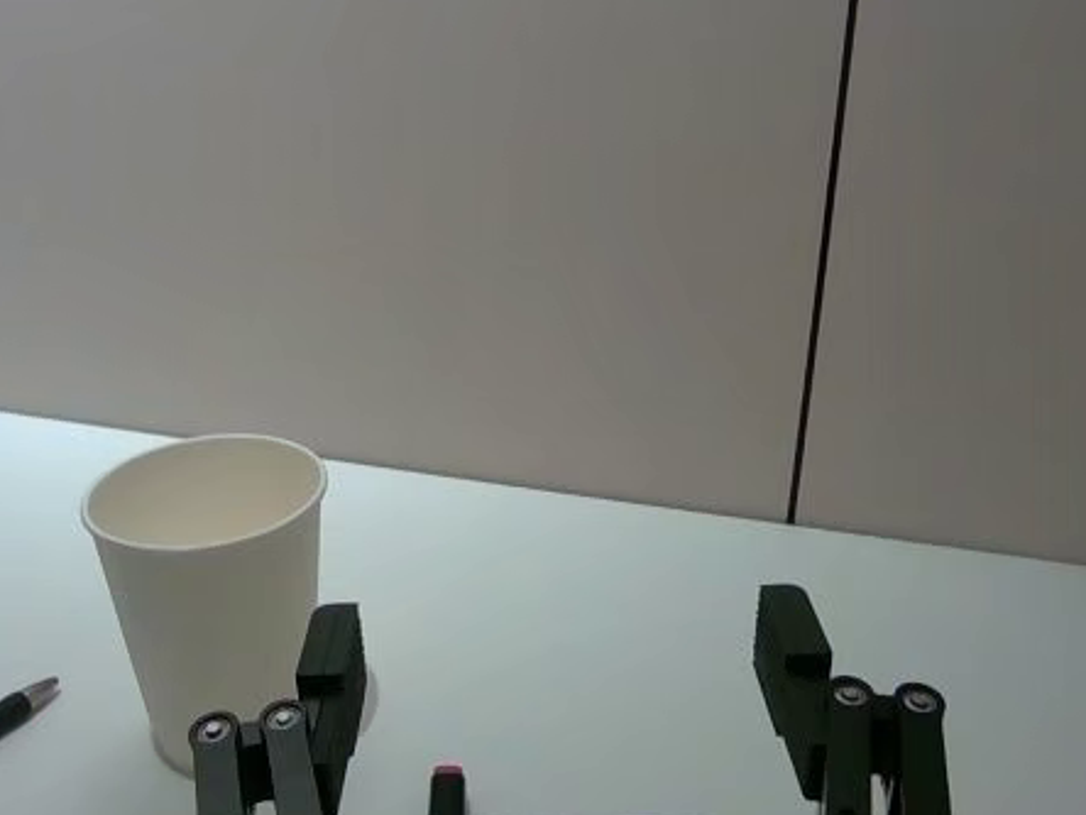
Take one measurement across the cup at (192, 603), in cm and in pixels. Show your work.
Real span: about 7.0 cm
Opposite edges: (122, 626), (315, 565)
Apparent span = sqrt((315 - 122)^2 + (626 - 565)^2) = 202 px
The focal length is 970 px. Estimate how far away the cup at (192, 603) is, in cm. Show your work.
Depth = focal length * real span / apparent span = 970 * 7.0 / 202 = 33.6 cm
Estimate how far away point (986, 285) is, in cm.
48.2
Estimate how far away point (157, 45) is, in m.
0.559
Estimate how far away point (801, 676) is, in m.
0.146
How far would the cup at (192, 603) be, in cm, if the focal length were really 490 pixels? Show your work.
Depth = focal length * real span / apparent span = 490 * 7.0 / 202 = 17.0 cm
